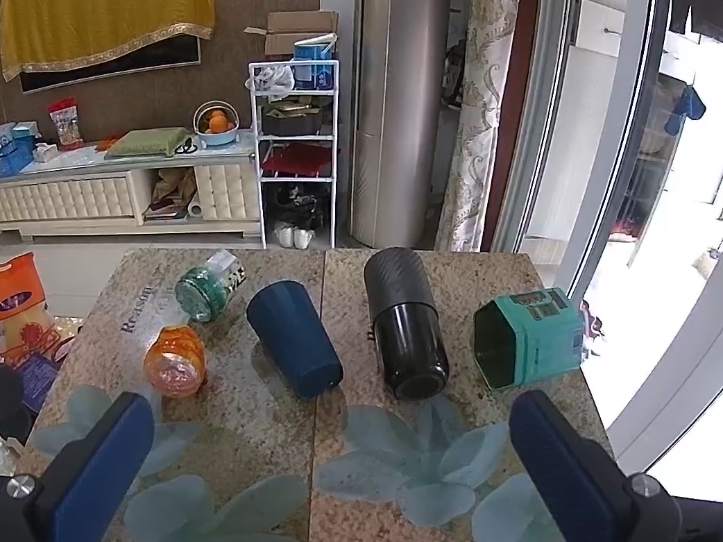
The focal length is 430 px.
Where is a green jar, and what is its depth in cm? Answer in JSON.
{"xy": [208, 286], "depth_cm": 48.2}
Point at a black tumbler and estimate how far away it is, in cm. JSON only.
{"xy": [402, 329], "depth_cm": 42.1}
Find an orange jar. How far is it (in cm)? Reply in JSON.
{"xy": [173, 361], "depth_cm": 39.5}
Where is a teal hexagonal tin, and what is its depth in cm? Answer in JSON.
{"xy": [528, 337], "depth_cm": 37.2}
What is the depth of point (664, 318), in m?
1.537
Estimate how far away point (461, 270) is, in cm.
59.8
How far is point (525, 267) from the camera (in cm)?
60.4
